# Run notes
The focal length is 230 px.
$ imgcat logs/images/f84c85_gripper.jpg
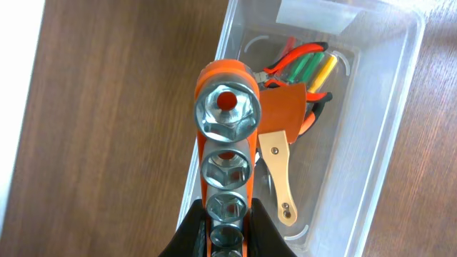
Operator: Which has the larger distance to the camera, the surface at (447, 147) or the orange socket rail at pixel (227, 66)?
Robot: the surface at (447, 147)
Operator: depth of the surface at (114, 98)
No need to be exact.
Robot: 345 mm
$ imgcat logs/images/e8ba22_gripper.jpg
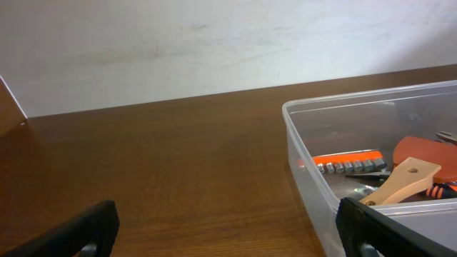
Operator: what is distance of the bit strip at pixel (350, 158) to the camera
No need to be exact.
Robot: 331 mm
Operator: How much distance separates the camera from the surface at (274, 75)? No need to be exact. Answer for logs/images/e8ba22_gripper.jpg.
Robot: 607 mm
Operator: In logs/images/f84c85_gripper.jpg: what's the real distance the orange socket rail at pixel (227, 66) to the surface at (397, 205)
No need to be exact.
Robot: 363 mm
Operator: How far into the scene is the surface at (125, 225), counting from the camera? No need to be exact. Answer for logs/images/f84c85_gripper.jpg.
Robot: 352 mm
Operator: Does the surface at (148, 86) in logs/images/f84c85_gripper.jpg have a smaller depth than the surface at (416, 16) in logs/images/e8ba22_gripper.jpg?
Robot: yes
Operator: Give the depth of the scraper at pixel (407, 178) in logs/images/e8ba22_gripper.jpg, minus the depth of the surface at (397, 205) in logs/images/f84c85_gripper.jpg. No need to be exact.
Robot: -49 mm
